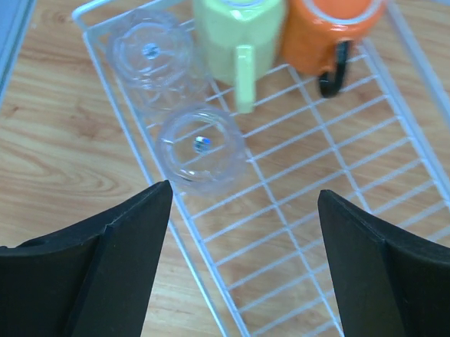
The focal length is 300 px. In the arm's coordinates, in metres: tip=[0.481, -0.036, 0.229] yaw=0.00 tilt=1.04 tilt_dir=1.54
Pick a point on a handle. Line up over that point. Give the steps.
Handle: pixel (244, 91)
Spot straight below the gripper: (235, 200)
Error right in the image ~ 0.003 m
Error up in the image ~ 0.091 m
Image right, in the arm's axes = (cos(yaw), sin(yaw)) = (cos(0.00), sin(0.00)) = (1.000, 0.000)
Image up, in the arm's axes = (-sin(yaw), cos(yaw)) = (0.000, 1.000)
Move = error right * image right + error up * image up = 0.003 * (1.000, 0.000) + 0.091 * (0.000, 1.000) = (0.003, 0.091) m
Goal = tip + move = (0.481, -0.036) + (0.003, 0.091) = (0.484, 0.055) m
Distance to move = sqrt(0.003**2 + 0.091**2) = 0.091 m
Lined up already (within 0.02 m)? 0.091 >= 0.02, so no
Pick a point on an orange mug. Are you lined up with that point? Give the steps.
Orange mug: pixel (335, 4)
Spot straight below the gripper: (235, 200)
Error right in the image ~ 0.075 m
Error up in the image ~ 0.159 m
Image right, in the arm's axes = (cos(yaw), sin(yaw)) = (cos(0.00), sin(0.00)) = (1.000, 0.000)
Image up, in the arm's axes = (-sin(yaw), cos(yaw)) = (0.000, 1.000)
Move = error right * image right + error up * image up = 0.075 * (1.000, 0.000) + 0.159 * (0.000, 1.000) = (0.075, 0.159) m
Goal = tip + move = (0.481, -0.036) + (0.075, 0.159) = (0.556, 0.123) m
Distance to move = sqrt(0.075**2 + 0.159**2) = 0.176 m
Lined up (within 0.02 m)? 0.176 >= 0.02, so no
